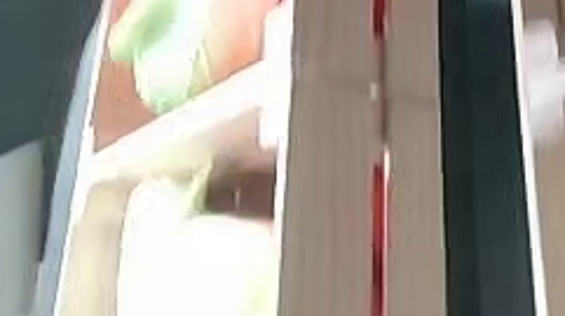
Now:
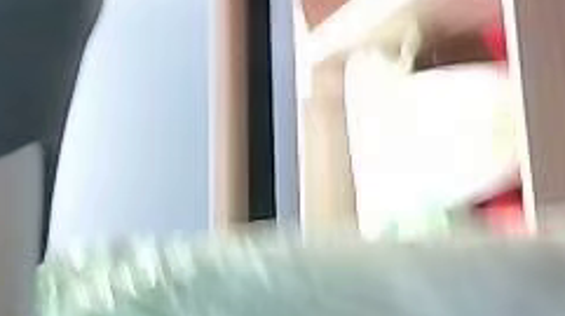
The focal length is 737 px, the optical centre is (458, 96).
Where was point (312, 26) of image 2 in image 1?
[100, 146]
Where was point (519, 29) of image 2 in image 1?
[287, 191]
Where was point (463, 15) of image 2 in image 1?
[255, 155]
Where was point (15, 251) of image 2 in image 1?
on the gripper
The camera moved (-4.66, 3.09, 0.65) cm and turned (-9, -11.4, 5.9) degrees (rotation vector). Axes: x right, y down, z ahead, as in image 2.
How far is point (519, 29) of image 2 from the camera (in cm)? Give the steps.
Same point in image 1: (287, 191)
Lens distortion: small
Without the rotation = (287, 191) rotated by (9, 11.4, -5.9) degrees = (442, 83)
Shift in x = 442 − 519 = -77 px
Pixels from centre = 442 − 458 = -16 px
Depth = (focal length × move right − pixels from centre × move ahead) ÷ shift = (737 × (-4.66) − (-16) × 0.65) ÷ (-77) = (-3434.42 − (-10.4)) ÷ (-77) = -3424.02 ÷ (-77) = 44.5 cm
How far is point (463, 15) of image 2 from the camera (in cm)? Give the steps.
Same point in image 1: (255, 155)
Lens distortion: small
Without the rotation = (255, 155) rotated by (9, 11.4, -5.9) degrees = (408, 51)
Shift in x = 408 − 463 = -55 px
Pixels from centre = 408 − 458 = -50 px
Depth = (focal length × move right − pixels from centre × move ahead) ÷ shift = (737 × (-4.66) − (-50) × 0.65) ÷ (-55) = (-3434.42 − (-32.5)) ÷ (-55) = -3401.92 ÷ (-55) = 61.9 cm
